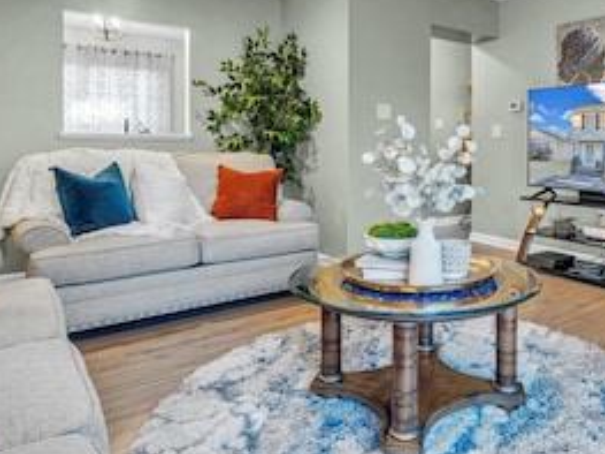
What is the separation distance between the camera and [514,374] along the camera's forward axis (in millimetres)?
1990

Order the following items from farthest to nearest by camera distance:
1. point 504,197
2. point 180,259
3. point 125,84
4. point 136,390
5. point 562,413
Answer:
point 125,84, point 504,197, point 180,259, point 136,390, point 562,413

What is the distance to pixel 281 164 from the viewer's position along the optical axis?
4646mm

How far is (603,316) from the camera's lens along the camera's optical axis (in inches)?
114

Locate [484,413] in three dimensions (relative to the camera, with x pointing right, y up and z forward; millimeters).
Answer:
(678, -657, 1972)

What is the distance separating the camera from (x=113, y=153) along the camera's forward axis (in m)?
4.00

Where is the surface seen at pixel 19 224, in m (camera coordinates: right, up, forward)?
(-1.43, 0.06, 3.31)

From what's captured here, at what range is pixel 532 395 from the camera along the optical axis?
2070mm

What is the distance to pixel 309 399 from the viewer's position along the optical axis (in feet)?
7.21

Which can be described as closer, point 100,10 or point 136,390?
point 136,390

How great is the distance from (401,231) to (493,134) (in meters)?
3.33

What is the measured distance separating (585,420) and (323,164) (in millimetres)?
2879

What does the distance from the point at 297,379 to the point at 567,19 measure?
359 centimetres

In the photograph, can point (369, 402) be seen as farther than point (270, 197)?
No

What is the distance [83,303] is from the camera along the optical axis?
313 centimetres

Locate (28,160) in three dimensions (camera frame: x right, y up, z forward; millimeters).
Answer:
(-1611, 463, 3768)

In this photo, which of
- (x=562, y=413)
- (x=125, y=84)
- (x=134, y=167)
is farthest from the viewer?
(x=125, y=84)

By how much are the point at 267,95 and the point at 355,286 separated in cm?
288

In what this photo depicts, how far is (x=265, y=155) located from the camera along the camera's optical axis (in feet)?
14.4

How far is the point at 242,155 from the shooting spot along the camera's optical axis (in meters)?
4.27

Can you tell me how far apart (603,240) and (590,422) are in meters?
2.17

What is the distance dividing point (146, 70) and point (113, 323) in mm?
4497

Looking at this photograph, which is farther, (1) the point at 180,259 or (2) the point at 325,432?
(1) the point at 180,259
